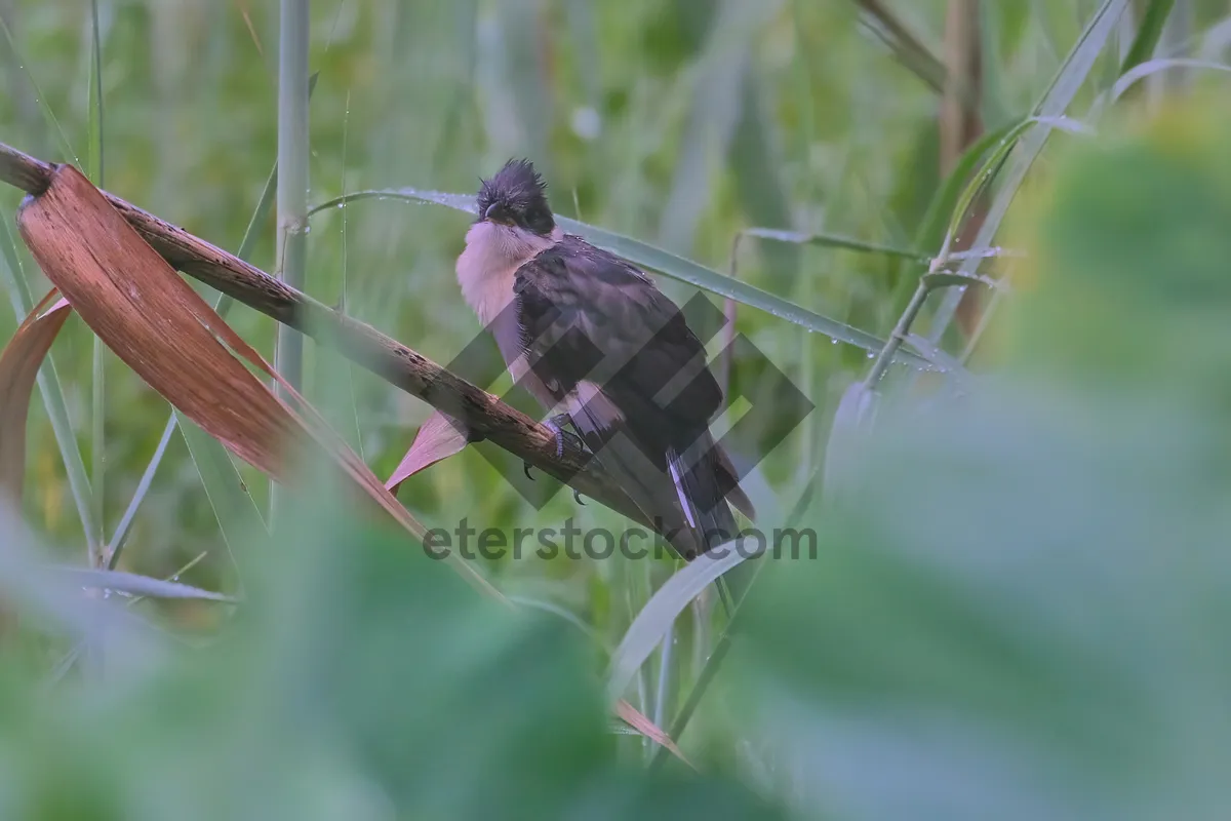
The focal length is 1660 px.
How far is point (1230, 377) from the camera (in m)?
0.418
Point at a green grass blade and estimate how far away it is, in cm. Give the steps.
Pixel: (663, 267)
Opposite edges: (313, 208), (928, 365)
Apparent size = √((928 - 313)² + (365 - 208)²) = 635 px
Real size ≈ 32.3 cm
Depth = focal length · real size / apparent size = 1660 · 32.3 / 635 = 84.4 cm
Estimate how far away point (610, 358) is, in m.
1.129
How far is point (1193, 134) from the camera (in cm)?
42.1
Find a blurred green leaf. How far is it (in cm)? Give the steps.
Pixel: (832, 242)
Opposite edges: (744, 230), (928, 258)
Apparent size = √((928 - 744)² + (258 - 230)²) = 186 px
Real size ≈ 10.0 cm
Depth = focal length · real size / apparent size = 1660 · 10.0 / 186 = 89.2 cm
